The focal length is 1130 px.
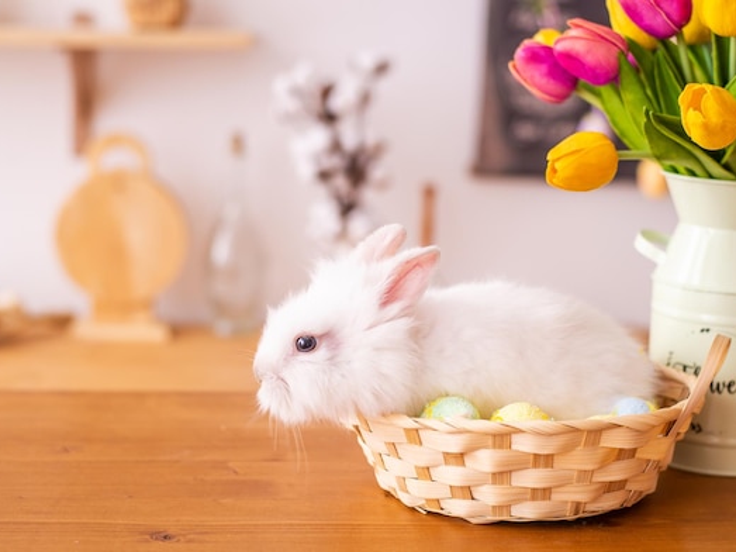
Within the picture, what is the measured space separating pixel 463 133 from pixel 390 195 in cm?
18

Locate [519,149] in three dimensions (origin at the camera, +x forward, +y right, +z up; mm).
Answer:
(2140, 287, 238)

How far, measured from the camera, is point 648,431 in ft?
2.90

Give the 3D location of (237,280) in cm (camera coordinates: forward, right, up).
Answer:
(206, -24, -1)

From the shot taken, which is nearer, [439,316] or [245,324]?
[439,316]

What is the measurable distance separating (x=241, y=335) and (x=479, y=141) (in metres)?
0.58

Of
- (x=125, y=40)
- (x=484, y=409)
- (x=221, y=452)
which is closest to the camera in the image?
(x=484, y=409)

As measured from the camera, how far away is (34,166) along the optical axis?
2124mm

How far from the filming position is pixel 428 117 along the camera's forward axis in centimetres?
214

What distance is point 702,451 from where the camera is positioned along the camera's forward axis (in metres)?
1.04

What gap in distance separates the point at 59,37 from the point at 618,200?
107 cm

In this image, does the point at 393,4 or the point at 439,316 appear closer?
the point at 439,316

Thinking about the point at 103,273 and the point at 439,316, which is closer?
the point at 439,316

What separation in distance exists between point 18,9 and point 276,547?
148 cm

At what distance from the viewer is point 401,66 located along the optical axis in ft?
6.94

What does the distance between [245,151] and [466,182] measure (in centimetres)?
42

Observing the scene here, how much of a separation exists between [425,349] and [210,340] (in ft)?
3.67

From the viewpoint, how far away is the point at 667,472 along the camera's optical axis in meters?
1.05

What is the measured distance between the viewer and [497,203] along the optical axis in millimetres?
2169

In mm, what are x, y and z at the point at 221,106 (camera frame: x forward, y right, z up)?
(2110, -273, 316)

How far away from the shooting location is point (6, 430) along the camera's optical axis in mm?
1168

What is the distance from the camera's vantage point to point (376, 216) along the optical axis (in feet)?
6.60

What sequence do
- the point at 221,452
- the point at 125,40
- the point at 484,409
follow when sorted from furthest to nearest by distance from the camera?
the point at 125,40, the point at 221,452, the point at 484,409
